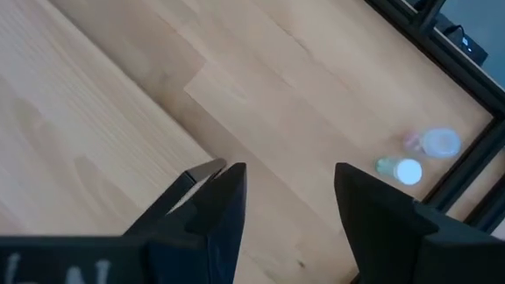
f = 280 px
(1) Could you work out how the black frame rail at (412, 19) must move to reach the white cap at (408, 170), in terms of the camera's left/right, up/down and forward/back?
Solution: 3.2 centimeters left, 17.5 centimeters down, 5.1 centimeters back
(2) From this view, does the white cap at (408, 170) appear narrower than 5 centimeters? (yes/no)
Solution: yes
